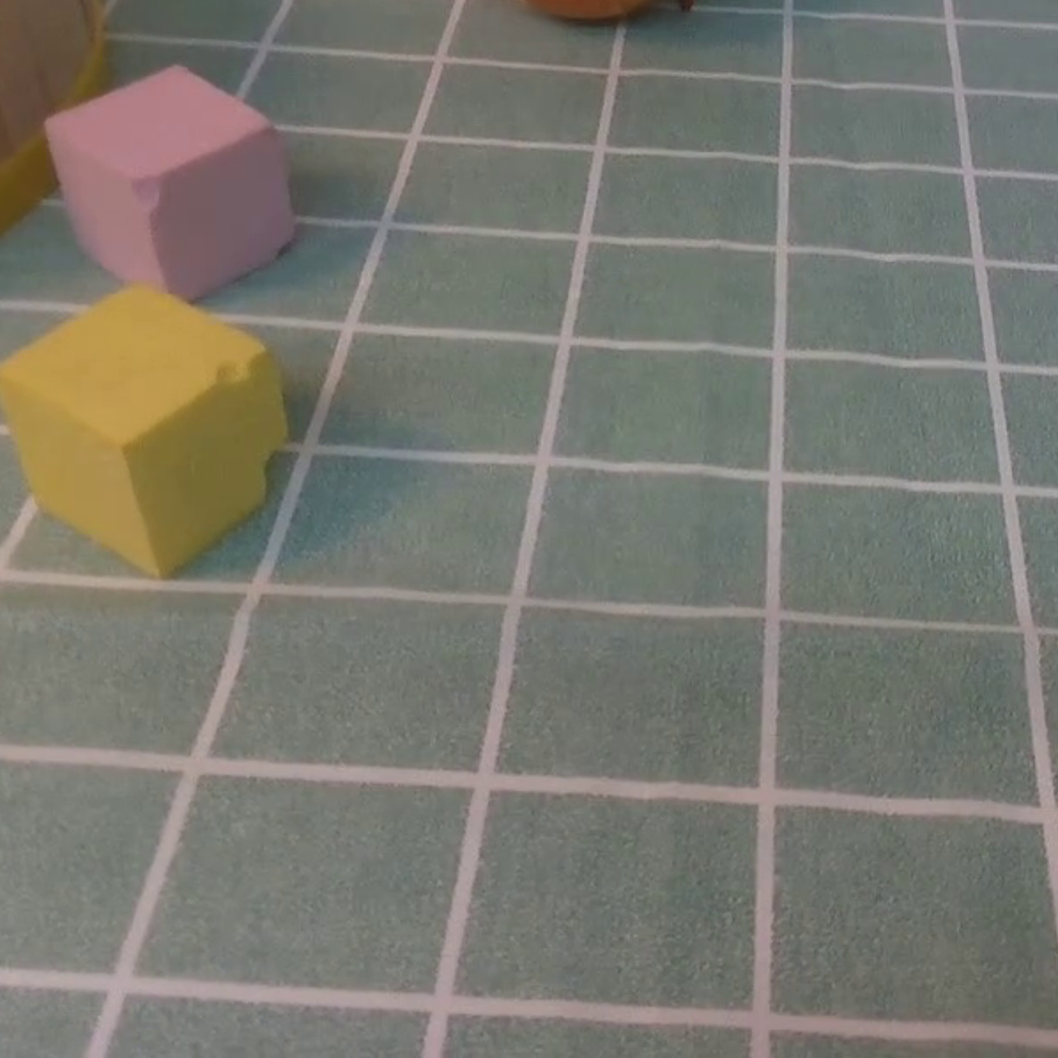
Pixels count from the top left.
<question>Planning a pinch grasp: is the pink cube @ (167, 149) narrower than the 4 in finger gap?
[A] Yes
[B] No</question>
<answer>A</answer>
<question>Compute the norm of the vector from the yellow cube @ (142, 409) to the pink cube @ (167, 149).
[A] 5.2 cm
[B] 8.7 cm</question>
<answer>B</answer>
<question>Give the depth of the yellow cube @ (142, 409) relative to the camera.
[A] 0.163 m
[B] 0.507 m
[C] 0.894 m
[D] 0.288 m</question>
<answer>D</answer>
